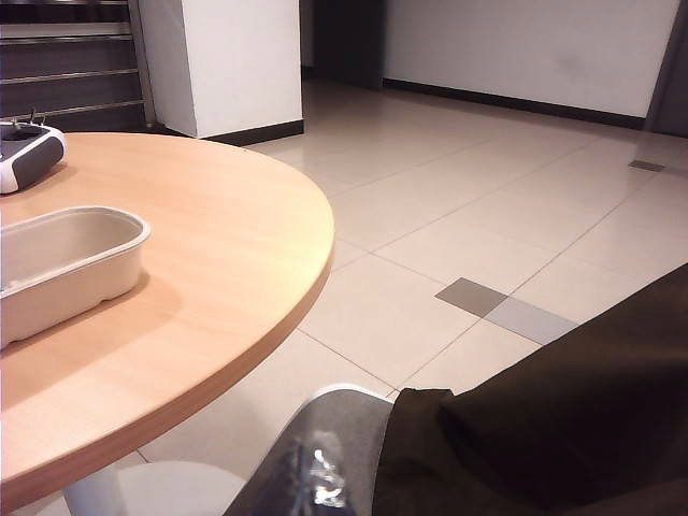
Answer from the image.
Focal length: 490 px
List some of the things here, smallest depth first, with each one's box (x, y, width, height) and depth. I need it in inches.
beige plastic tray: [0, 206, 150, 141]; 17.7 in
white and black controller: [0, 119, 66, 75]; 24.9 in
gray chair: [224, 385, 168, 131]; 26.6 in

